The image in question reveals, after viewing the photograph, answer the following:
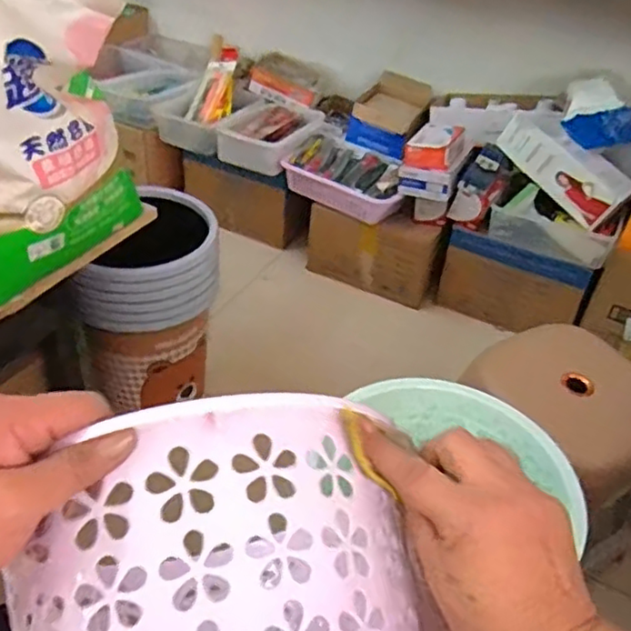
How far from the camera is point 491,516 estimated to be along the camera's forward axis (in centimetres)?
31.1

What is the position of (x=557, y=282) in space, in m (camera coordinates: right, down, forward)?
(0.519, -0.071, 1.373)

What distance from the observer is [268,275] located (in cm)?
156.0

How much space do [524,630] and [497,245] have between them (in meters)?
1.200

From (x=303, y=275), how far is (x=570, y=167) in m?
0.652

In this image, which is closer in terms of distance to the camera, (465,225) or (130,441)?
(130,441)

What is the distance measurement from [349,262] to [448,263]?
0.245 meters

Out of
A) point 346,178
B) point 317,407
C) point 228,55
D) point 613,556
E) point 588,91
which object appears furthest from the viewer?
point 228,55

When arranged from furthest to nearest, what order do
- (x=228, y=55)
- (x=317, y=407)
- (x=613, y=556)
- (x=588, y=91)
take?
1. (x=228, y=55)
2. (x=588, y=91)
3. (x=613, y=556)
4. (x=317, y=407)

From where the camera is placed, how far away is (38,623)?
0.292 meters

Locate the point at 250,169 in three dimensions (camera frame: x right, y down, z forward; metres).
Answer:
(-0.154, -0.347, 1.521)

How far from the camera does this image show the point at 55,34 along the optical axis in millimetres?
707

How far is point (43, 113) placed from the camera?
2.151 feet

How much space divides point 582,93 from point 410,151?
1.202 feet

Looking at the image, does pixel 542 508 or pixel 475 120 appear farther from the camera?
pixel 475 120

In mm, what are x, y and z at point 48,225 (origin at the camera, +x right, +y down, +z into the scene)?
(-297, -101, 713)

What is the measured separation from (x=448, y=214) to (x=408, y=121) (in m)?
0.278

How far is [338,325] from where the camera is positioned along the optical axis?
5.165ft

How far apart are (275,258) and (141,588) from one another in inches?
51.92

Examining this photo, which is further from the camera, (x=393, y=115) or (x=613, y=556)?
(x=393, y=115)

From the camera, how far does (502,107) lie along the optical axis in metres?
1.496

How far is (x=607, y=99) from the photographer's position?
1.294 metres

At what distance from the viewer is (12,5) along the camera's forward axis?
663mm
